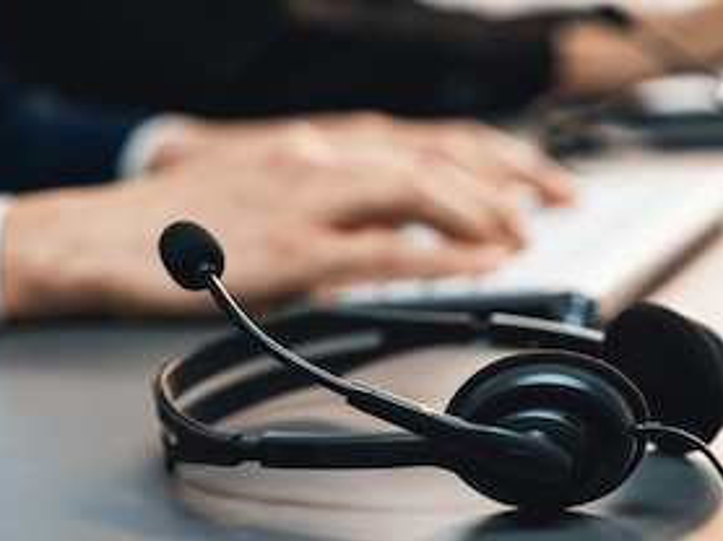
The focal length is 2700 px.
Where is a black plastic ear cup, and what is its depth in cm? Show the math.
Pixel: (560, 420)
Endpoints: (453, 399), (643, 443)
Size in the image = sqrt((643 - 453)^2 + (443 - 399)^2) = 195 px
Real size: about 6.0 cm
Depth = focal length * real size / size in the image = 2700 * 6.0 / 195 = 83.1 cm
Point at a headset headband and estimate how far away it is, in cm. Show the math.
Pixel: (336, 355)
Endpoints: (159, 417), (602, 334)
Size in the image = sqrt((602 - 159)^2 + (417 - 334)^2) = 451 px
Real size: about 16.2 cm
Depth = focal length * real size / size in the image = 2700 * 16.2 / 451 = 97.0 cm
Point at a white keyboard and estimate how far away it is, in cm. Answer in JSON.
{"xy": [583, 248], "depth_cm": 115.4}
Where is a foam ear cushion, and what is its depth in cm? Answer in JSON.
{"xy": [674, 370], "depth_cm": 87.8}
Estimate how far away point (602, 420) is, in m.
0.83
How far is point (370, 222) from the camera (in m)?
1.18
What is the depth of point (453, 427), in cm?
82.8
